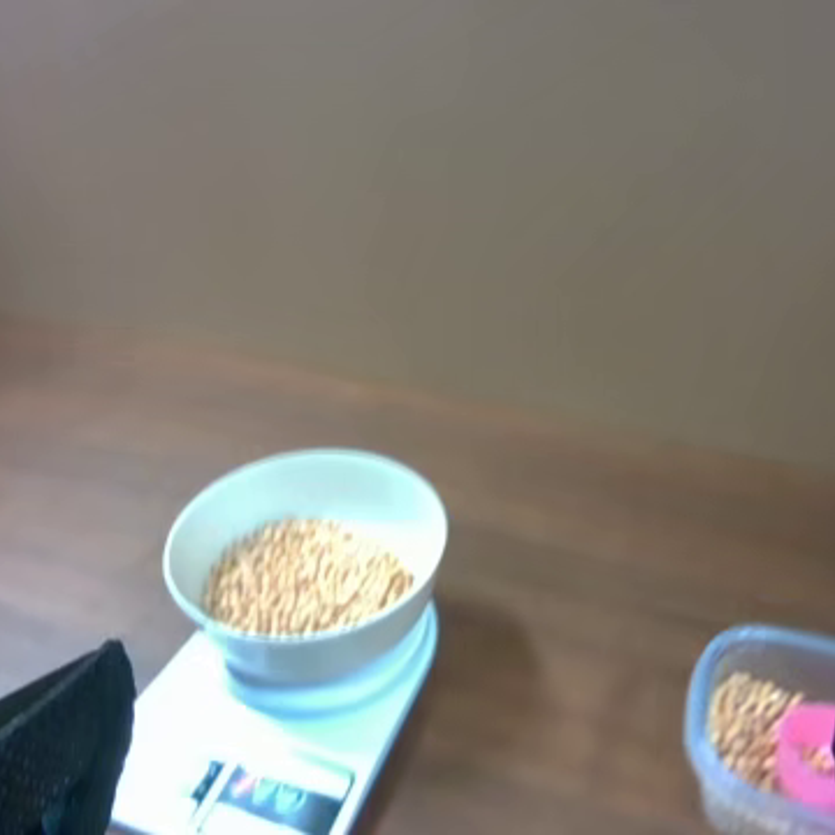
**What is the lateral distance, with direction, from the gripper tips to the scale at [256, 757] (meters)? Just the number. Use signs: + is right.**
-0.138

**Find the left/right offset of the pink scoop relative to the tips of the gripper. Give it in meters. Just the number. Use signs: + is right.**
0.169

**Looking down the gripper's axis, how far ahead of the tips is the pink scoop (meters)? Just the number.**
0.232

**Camera distance of the scale (meters)? Just the number.**
0.421

